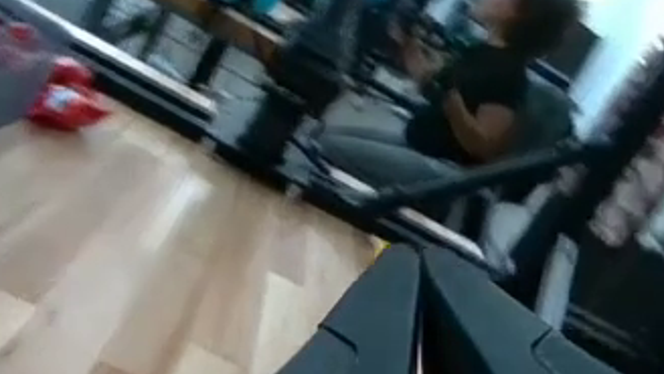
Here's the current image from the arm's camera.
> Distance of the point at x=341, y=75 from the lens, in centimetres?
About 71.6 cm
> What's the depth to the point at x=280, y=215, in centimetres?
About 68.7 cm
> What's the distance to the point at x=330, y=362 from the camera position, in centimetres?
About 6.7 cm
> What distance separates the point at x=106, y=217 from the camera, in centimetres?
About 50.4 cm
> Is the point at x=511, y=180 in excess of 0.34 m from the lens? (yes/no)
Yes
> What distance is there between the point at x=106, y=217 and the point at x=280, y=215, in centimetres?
About 21.7 cm
